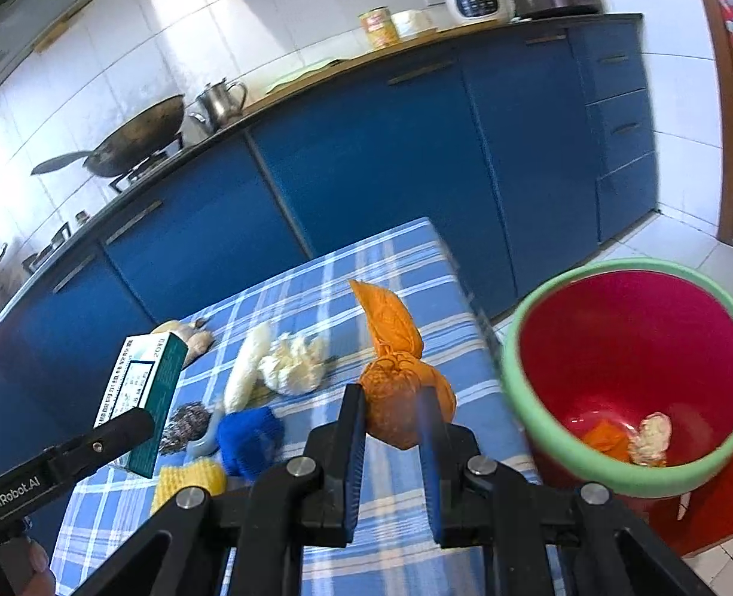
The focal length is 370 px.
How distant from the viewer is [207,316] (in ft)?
1.810

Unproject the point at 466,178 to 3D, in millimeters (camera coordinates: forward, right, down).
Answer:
(793, 228, -278)

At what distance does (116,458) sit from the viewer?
138mm

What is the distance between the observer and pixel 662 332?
306mm

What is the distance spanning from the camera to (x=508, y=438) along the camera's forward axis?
0.694 ft

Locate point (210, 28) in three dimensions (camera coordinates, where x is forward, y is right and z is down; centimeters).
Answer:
(84.7, -50.8, -84.3)

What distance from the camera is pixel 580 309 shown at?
1.127ft

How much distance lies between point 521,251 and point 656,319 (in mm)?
663

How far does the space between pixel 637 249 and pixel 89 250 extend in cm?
155.8

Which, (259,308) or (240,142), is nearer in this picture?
(259,308)

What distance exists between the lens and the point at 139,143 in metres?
0.693

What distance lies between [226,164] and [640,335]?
0.717 metres

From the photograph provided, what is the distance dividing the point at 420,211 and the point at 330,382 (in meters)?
0.564

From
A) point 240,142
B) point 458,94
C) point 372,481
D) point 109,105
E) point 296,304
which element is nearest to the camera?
point 372,481

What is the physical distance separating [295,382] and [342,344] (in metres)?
0.071

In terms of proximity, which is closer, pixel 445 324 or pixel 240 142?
pixel 445 324

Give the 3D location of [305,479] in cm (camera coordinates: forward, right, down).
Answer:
(7.3, -1.4, 3.9)

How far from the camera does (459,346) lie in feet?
0.969

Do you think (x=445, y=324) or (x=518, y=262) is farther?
(x=518, y=262)

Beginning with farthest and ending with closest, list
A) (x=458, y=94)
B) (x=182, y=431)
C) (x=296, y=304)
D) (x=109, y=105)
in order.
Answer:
(x=109, y=105) > (x=458, y=94) > (x=296, y=304) > (x=182, y=431)

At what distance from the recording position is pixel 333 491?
71mm

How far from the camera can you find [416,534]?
0.185m

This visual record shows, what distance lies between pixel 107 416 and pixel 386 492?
185mm
